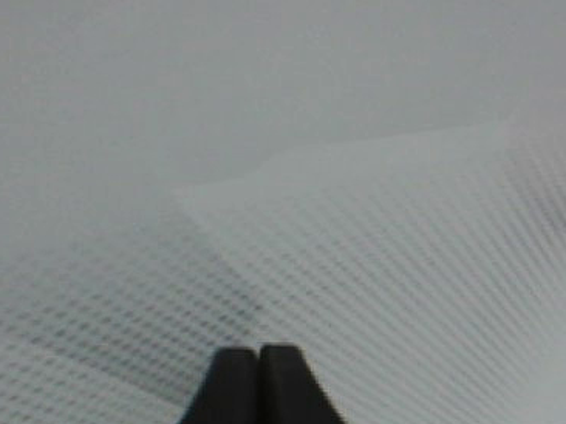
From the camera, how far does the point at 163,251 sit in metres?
0.108

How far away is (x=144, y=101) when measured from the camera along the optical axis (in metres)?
0.096

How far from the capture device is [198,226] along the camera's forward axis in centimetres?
11.0

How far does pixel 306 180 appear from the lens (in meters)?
0.117

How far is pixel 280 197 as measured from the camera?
0.116m

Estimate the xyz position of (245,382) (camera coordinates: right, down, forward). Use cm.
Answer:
(-0.5, 2.3, 10.2)

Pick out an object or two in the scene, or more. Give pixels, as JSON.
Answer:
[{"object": "patterned door glass", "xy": [412, 253]}]

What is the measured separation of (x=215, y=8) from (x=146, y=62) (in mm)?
11

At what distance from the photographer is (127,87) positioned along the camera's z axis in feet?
0.307

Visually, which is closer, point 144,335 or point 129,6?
point 129,6

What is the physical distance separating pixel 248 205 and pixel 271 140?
1.1 centimetres

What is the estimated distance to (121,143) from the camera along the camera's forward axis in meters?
0.096

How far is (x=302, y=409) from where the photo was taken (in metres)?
0.095

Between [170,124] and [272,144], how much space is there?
0.017 meters

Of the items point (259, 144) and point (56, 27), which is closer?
point (56, 27)

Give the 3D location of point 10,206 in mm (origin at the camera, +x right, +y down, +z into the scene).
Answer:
(-33, -1, 92)
